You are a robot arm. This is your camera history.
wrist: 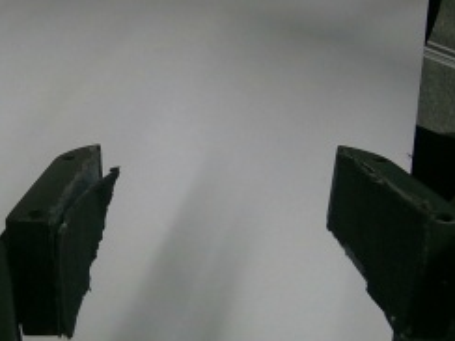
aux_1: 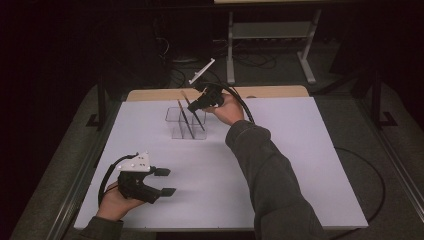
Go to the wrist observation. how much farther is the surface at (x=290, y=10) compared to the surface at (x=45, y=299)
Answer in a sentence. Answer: The surface at (x=290, y=10) sits 0.228 m further back.
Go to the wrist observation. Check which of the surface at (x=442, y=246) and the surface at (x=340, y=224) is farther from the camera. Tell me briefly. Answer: the surface at (x=340, y=224)
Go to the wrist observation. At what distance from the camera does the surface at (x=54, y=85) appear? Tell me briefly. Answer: About 0.221 m.
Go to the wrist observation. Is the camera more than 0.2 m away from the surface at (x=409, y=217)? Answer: no
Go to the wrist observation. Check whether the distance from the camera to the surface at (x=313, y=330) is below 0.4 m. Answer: yes
